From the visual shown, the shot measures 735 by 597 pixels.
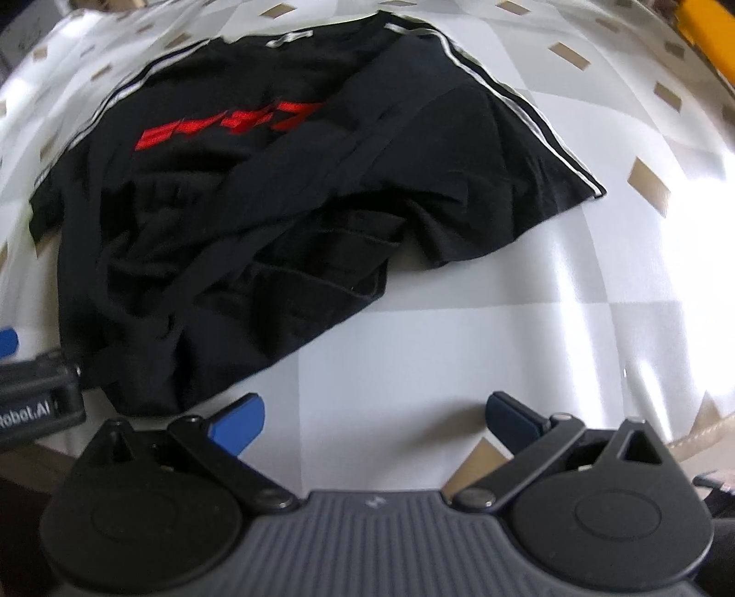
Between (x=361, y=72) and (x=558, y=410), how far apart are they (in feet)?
0.75

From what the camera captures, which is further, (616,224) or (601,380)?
(616,224)

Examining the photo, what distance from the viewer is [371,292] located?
161 mm

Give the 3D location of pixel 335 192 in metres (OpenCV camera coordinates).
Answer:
(-0.019, -0.059, 0.152)

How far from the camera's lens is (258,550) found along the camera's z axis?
4.3 cm

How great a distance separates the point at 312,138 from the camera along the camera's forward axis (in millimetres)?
157

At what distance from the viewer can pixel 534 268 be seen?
0.17m

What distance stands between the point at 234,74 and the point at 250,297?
8.60 inches

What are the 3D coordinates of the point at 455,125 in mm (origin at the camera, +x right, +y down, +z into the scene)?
(50, -121, 187)

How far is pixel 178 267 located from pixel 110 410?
102 mm

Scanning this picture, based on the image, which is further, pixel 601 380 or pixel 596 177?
pixel 596 177

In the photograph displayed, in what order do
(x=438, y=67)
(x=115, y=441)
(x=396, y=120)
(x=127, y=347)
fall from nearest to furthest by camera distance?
(x=115, y=441), (x=127, y=347), (x=396, y=120), (x=438, y=67)

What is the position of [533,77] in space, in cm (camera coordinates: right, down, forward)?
(13.9, -21.2, 22.4)

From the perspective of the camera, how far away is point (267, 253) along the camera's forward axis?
0.516 ft

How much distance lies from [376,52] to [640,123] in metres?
0.26

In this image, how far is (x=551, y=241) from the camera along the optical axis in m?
0.17

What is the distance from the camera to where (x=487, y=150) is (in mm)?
185

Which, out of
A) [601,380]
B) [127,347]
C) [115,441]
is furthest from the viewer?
[601,380]

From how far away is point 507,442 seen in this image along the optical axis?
11.3 centimetres

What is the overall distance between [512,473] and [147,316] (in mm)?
142

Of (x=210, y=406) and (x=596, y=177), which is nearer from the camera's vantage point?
(x=210, y=406)

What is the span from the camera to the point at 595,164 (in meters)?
0.19

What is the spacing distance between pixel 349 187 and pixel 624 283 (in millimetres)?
170
